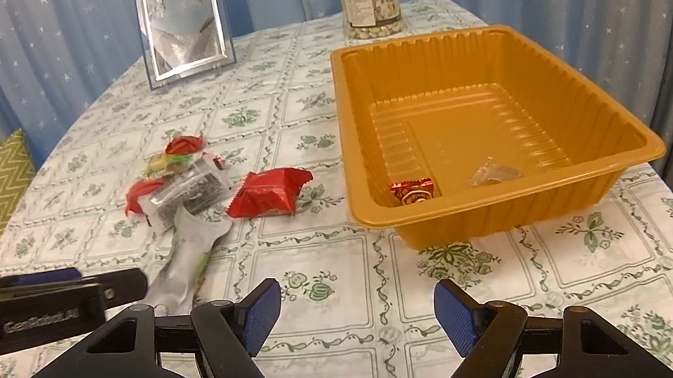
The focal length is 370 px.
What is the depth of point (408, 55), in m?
0.38
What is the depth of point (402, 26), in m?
0.59
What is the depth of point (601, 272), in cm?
19.8
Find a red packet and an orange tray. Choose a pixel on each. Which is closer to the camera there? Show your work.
Red packet: pixel (271, 191), depth ≈ 27.5 cm
Orange tray: pixel (432, 105), depth ≈ 38.3 cm
Compare the depths: 27.5 < 38.3
Closer to the camera: red packet
